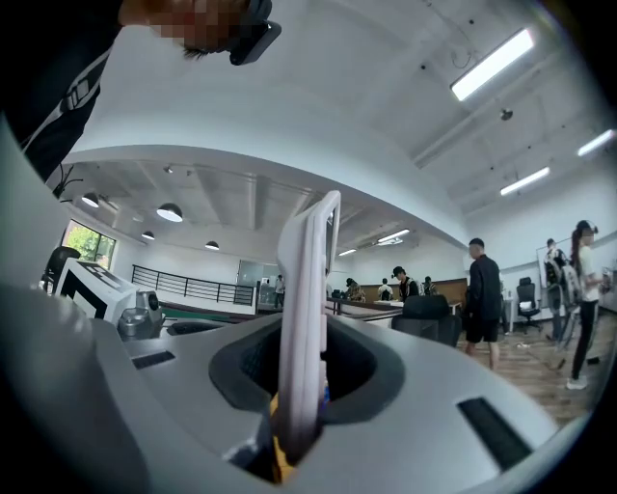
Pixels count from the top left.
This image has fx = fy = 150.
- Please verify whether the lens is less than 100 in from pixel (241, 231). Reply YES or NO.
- NO
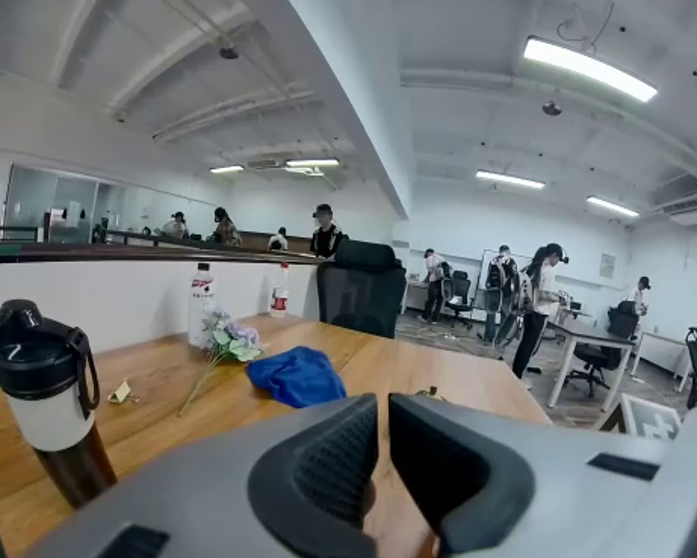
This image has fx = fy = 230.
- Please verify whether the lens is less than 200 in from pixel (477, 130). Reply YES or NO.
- YES
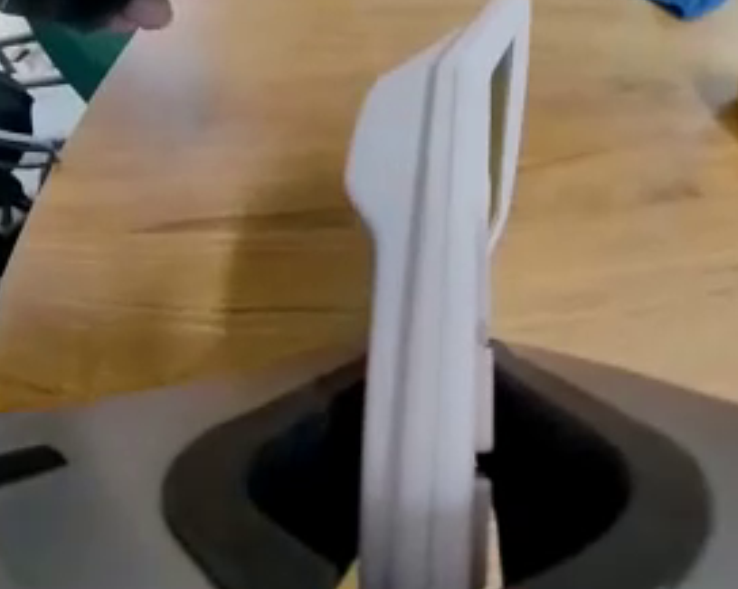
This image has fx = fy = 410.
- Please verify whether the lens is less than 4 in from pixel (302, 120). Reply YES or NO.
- NO
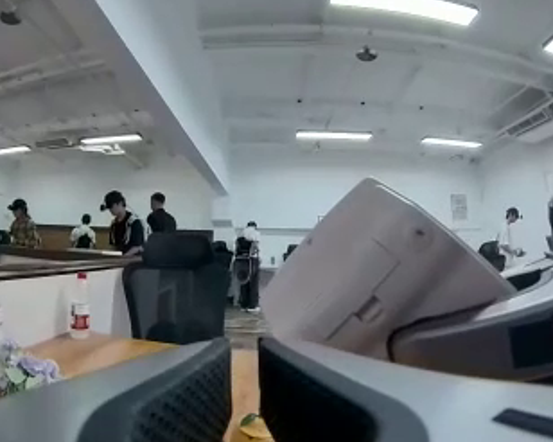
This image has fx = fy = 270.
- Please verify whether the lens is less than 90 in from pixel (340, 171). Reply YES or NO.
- NO
